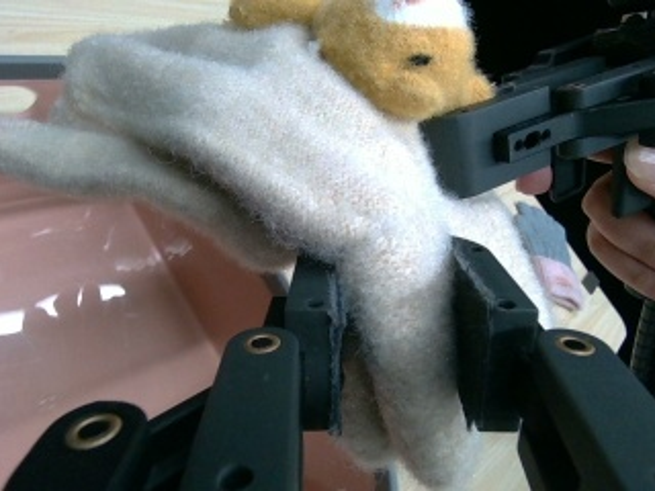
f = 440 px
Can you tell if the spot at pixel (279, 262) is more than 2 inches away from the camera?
yes
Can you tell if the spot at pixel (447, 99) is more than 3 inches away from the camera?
yes
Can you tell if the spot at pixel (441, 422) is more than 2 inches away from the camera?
yes
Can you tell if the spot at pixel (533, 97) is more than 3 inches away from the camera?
yes
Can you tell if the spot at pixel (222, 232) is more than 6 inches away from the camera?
no
